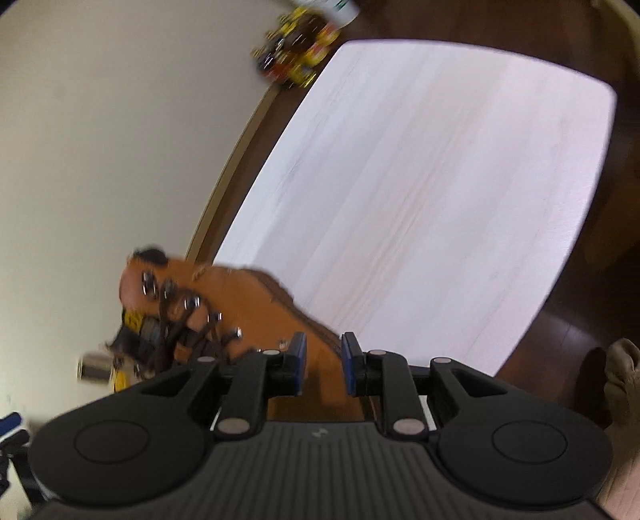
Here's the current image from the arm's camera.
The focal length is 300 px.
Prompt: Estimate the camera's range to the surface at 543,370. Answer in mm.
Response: 599 mm.

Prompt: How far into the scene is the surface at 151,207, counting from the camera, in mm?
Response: 1482 mm.

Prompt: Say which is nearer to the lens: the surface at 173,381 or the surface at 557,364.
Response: The surface at 173,381.

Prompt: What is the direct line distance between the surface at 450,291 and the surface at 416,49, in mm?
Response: 299 mm.

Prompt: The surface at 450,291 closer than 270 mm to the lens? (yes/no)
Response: Yes.

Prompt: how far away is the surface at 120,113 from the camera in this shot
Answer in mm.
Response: 1107 mm.

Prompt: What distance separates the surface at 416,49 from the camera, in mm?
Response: 278 mm.

